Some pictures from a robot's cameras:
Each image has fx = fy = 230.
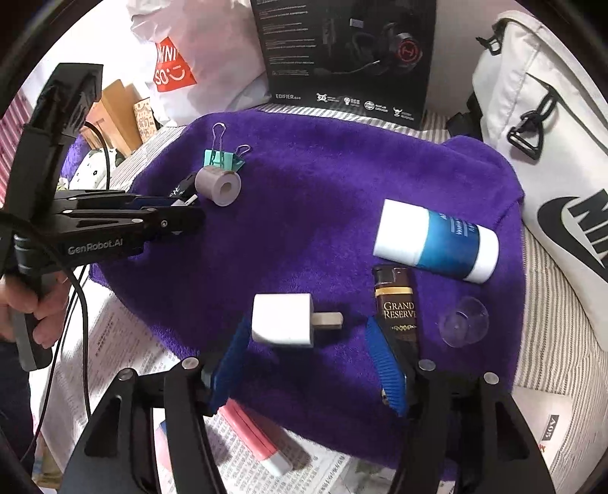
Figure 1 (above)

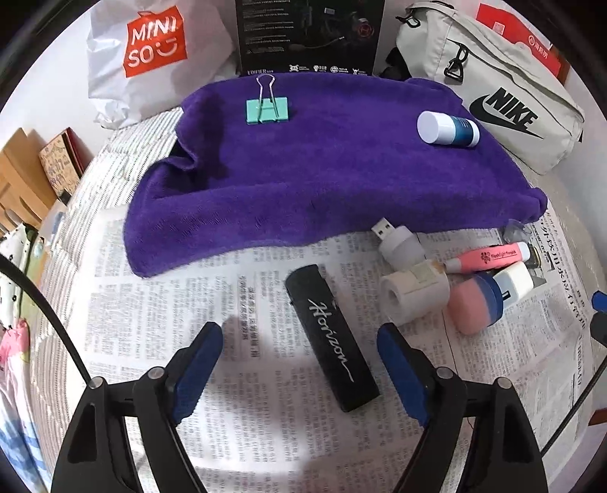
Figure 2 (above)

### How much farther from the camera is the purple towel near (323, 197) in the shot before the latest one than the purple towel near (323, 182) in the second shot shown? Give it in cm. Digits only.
5.6

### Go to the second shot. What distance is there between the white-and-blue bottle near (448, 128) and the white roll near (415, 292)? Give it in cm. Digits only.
19.0

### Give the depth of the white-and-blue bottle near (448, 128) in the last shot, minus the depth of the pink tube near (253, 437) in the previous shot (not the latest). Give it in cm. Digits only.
7.8

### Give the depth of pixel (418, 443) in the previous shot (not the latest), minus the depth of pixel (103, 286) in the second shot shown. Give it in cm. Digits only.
-8.7

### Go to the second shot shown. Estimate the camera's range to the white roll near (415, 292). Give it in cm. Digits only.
10.4

